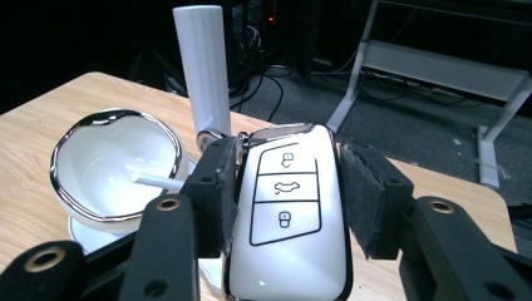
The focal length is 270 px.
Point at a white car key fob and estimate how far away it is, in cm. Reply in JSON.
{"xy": [289, 260], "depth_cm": 7.6}
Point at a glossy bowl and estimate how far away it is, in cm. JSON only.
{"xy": [121, 143], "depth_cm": 31.9}
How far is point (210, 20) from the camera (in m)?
0.110
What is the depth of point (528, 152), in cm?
139.3
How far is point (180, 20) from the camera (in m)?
0.109
